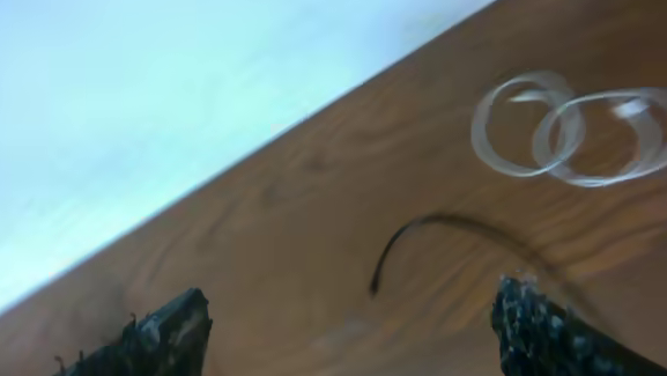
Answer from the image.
(1) At what distance from the camera does the spot at [225, 235] appear, in centimetres? A rough figure will do. Answer in JSON.
Solution: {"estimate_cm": 58}
(2) Could you work out the distance between the spot at [225, 235] and the spot at [15, 271], in centimetres? A rough figure will do. Answer in JSON.
Solution: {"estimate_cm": 42}
(3) camera to the spot at [91, 197] distance pls
In centimetres, please. A rough figure will do. Answer in JSON.
Solution: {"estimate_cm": 57}
(4) At what distance from the camera does the spot at [457, 338] appear, in centimetres? A rough figure will do. Answer in JSON.
Solution: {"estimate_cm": 39}
